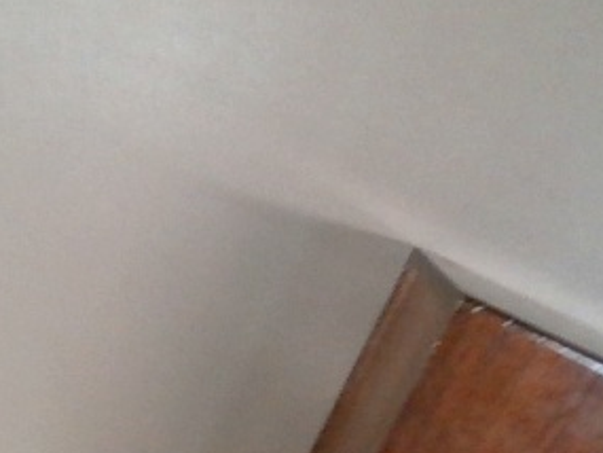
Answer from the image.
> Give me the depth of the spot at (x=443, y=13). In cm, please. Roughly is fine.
58 centimeters.
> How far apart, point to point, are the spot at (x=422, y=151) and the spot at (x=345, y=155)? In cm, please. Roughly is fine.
Approximately 5 centimeters.
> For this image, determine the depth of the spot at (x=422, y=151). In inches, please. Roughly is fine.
Roughly 23 inches from the viewpoint.
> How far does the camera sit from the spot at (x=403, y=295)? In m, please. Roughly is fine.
It's about 0.55 meters away.
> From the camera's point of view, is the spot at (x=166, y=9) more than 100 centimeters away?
no
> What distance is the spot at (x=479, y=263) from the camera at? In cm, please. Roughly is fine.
59 centimeters.
